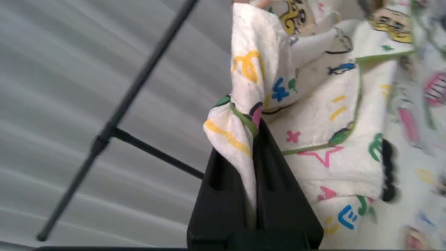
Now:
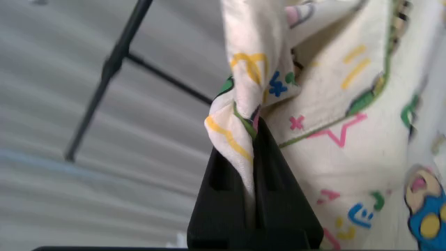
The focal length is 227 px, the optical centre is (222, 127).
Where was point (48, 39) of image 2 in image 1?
[40, 121]
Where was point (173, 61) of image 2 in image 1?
[158, 135]
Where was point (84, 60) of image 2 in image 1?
[72, 138]
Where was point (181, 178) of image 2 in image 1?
out of view
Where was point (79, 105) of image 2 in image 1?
[60, 183]
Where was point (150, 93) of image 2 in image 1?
[135, 167]
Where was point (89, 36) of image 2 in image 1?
[80, 117]
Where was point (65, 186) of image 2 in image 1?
out of view
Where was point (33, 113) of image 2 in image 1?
[7, 195]
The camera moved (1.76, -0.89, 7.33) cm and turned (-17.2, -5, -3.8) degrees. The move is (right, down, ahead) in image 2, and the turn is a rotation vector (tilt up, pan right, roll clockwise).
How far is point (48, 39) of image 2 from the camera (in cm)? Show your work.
Same point in image 1: (40, 121)
Lens distortion: small
With the camera's turn undone = (40, 121) rotated by (17.2, 5, 3.8) degrees = (64, 41)
Shift in x = 64 - 48 = 16 px
Pixels from centre = 64 - 222 = -158 px
Depth = (focal length × move right - pixels from centre × move ahead) / shift = (227 × 1.76 - (-158) × 7.33) / 16 = (399.52 - (-1158.14)) / 16 = 1557.66 / 16 = 97.4 cm
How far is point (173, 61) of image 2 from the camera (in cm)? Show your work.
Same point in image 1: (158, 135)
Lens distortion: small
With the camera's turn undone = (158, 135) rotated by (17.2, 5, 3.8) degrees = (179, 62)
Shift in x = 179 - 173 = 6 px, too small to triangulate
Depth ≈ 115.3 cm
